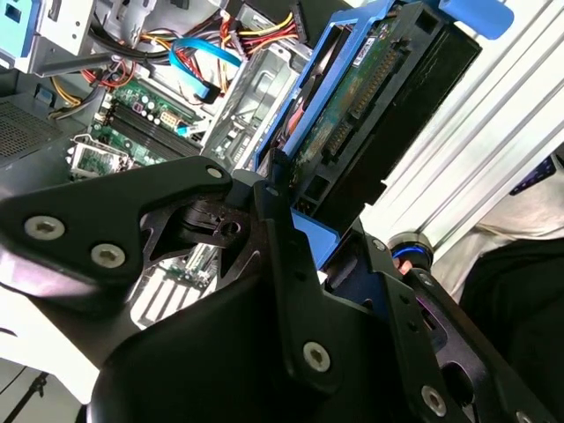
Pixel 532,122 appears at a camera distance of 16.5 inches.
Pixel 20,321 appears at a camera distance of 2.6 inches.
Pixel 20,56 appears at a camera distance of 10.5 inches.
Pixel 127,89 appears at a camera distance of 16.8 inches.
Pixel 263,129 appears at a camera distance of 17.5 inches.
